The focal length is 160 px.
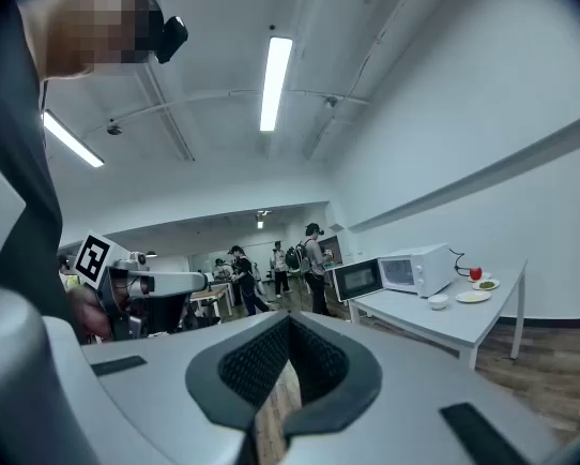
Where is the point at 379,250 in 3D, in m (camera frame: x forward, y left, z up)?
(2.616, -1.570, -0.309)

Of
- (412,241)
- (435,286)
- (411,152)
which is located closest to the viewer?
(435,286)

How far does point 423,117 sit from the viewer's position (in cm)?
123.2

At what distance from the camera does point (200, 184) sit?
295.6cm

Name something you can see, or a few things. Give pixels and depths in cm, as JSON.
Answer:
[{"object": "microwave", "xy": [414, 271], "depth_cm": 78.0}]

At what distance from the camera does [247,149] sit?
316.7 cm

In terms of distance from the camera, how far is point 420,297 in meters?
0.747

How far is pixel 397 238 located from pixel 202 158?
393.6cm

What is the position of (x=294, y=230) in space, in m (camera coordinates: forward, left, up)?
(5.408, -0.159, 0.055)

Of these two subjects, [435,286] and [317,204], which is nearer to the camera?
[435,286]

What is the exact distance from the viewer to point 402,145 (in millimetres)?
1618

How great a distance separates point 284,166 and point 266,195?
2.544 ft

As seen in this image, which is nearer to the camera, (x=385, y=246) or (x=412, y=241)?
(x=412, y=241)

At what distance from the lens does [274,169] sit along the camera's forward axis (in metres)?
3.314

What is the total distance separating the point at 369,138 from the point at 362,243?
193.4cm

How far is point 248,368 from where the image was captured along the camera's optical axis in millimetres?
68

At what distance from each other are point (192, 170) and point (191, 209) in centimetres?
83.5

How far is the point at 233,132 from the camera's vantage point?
2.595 m
